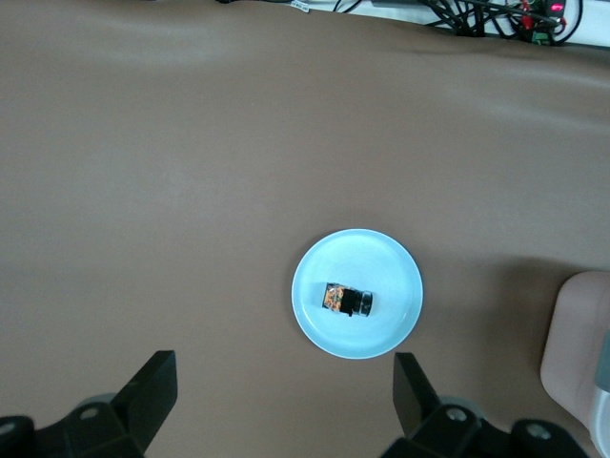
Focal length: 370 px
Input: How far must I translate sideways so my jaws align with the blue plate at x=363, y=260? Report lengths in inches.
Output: 3.6 inches to the right
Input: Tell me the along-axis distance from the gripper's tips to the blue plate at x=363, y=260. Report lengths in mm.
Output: 375 millimetres
